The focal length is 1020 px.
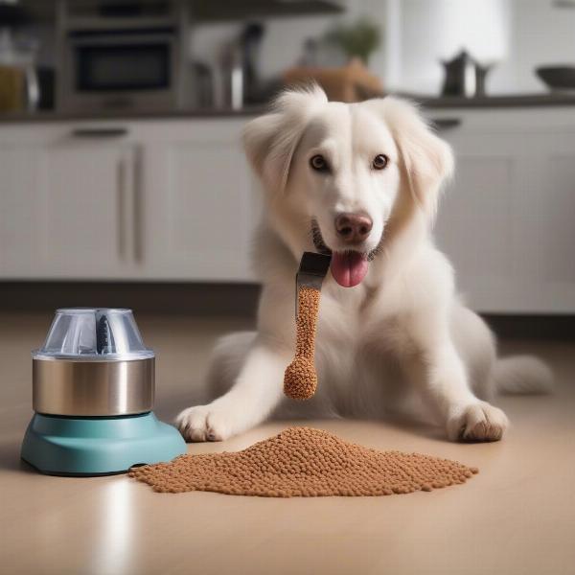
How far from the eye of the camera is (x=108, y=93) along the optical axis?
5.55 metres

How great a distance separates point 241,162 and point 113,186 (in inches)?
27.7

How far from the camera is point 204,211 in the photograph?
5.16 metres

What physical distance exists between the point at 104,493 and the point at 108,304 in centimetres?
402

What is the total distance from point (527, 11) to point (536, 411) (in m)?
3.59

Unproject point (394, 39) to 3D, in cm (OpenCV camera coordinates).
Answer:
(60, -139, 574)

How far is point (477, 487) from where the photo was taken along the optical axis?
5.61ft

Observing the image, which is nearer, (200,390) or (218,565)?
(218,565)

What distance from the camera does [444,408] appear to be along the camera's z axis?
2.16m

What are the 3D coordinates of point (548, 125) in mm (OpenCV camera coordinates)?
(1157, -720, 4520)

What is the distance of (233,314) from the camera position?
543 centimetres

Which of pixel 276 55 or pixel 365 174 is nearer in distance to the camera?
pixel 365 174

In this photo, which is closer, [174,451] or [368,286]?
[174,451]

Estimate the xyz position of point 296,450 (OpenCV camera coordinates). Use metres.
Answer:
(0.02, 0.28, 1.75)

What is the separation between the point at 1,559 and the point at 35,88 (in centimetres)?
492

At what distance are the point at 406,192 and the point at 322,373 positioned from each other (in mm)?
450

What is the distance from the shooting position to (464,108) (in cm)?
468

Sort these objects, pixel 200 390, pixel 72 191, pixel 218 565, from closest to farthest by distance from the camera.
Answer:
1. pixel 218 565
2. pixel 200 390
3. pixel 72 191

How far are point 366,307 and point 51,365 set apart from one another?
0.79 m

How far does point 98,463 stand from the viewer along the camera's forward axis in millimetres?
1745

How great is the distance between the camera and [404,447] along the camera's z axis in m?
2.03

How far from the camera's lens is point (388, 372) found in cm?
238

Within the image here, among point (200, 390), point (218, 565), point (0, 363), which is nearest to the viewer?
point (218, 565)
